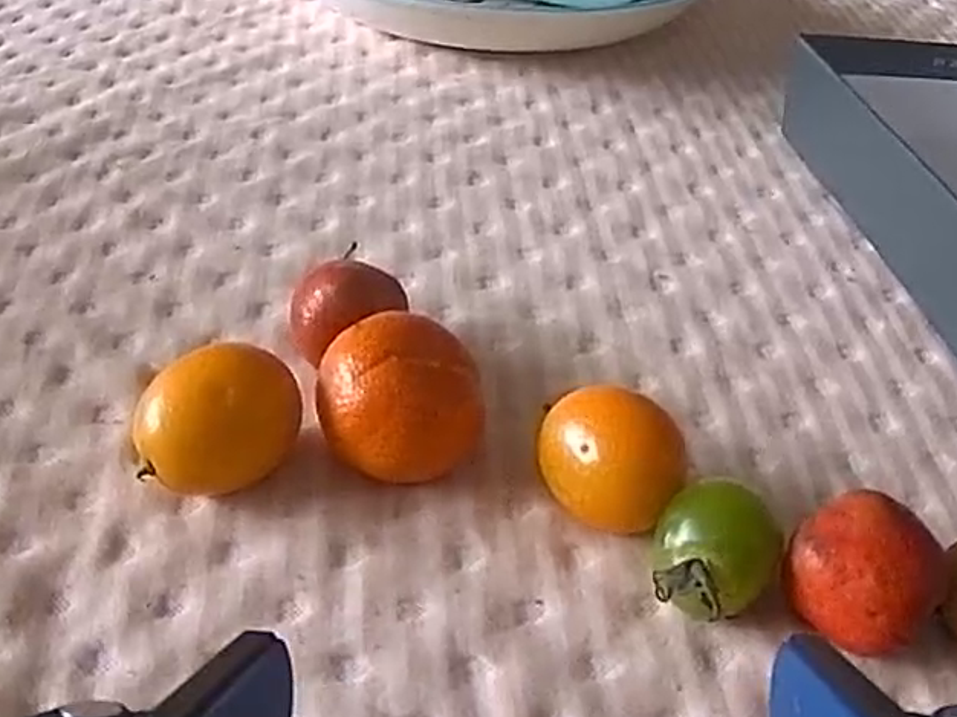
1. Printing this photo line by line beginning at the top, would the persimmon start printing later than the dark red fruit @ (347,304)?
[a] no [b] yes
b
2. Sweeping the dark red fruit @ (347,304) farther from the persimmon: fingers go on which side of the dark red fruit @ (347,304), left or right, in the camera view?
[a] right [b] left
a
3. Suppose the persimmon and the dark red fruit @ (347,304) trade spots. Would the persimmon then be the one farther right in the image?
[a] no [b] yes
a
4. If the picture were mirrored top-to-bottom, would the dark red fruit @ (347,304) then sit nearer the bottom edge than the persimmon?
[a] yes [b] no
a
